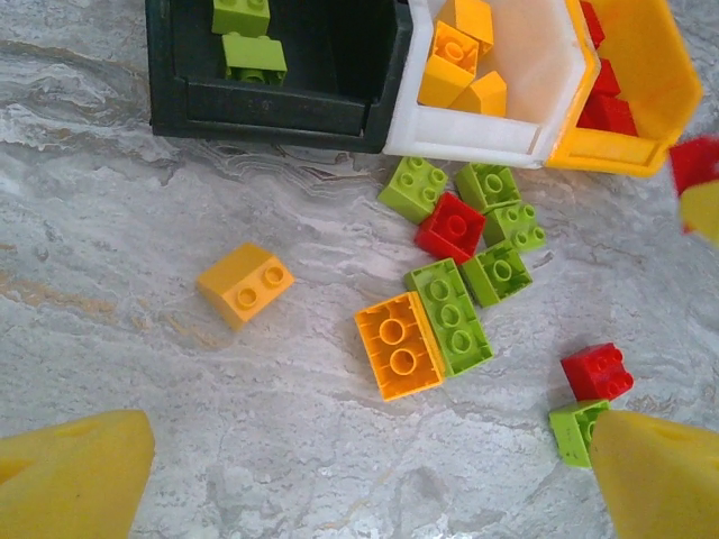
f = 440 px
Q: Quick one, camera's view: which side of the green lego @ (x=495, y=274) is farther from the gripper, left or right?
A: Right
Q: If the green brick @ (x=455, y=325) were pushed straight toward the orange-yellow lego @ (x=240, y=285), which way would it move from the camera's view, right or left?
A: Left
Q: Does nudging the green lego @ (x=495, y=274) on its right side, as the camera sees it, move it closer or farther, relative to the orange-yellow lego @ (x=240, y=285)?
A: Closer
